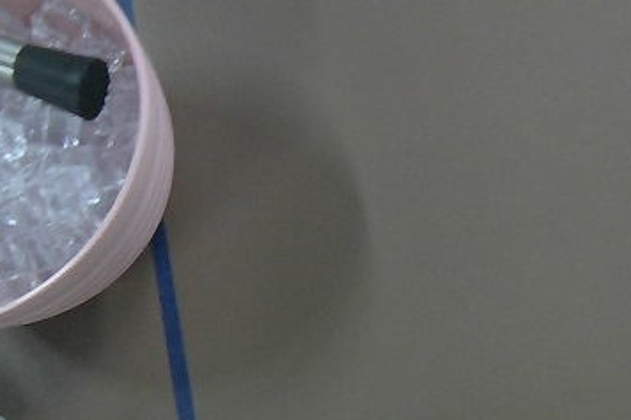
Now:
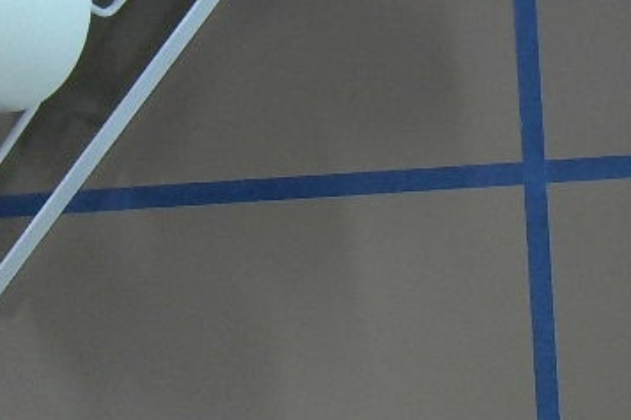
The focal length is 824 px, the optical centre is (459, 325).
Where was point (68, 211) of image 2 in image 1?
out of view
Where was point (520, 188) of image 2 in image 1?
out of view
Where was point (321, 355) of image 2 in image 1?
out of view
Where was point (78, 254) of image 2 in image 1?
out of view
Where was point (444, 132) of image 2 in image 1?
out of view
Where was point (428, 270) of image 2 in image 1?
out of view
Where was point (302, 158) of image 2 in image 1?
out of view
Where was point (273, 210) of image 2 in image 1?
out of view
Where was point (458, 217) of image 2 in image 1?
out of view
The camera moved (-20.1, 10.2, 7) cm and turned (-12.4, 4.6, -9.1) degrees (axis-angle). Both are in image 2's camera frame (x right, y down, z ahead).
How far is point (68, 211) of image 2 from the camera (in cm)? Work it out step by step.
Match in image 1: out of view, so can't triangulate
Depth by eye: about 35.8 cm
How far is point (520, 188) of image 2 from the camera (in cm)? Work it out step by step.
Match in image 1: out of view, so can't triangulate
Depth by eye: about 35.4 cm
